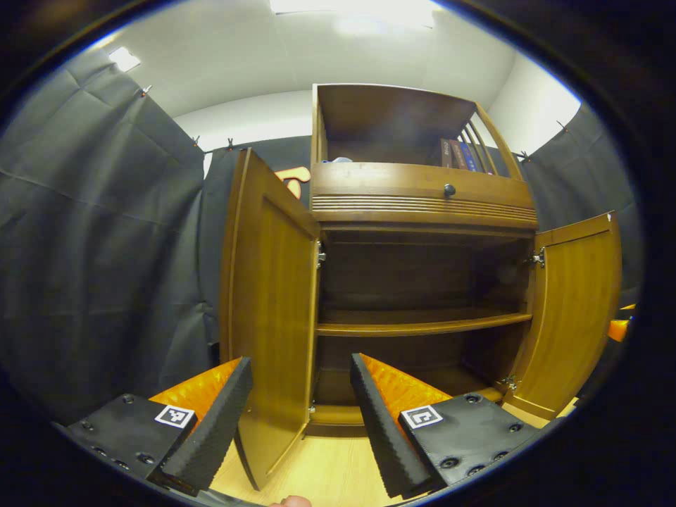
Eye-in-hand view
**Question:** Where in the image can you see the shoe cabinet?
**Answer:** (x=422, y=204)

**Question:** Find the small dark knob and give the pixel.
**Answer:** (x=449, y=189)

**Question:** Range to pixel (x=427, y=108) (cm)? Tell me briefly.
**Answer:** Approximately 62.9 centimetres.

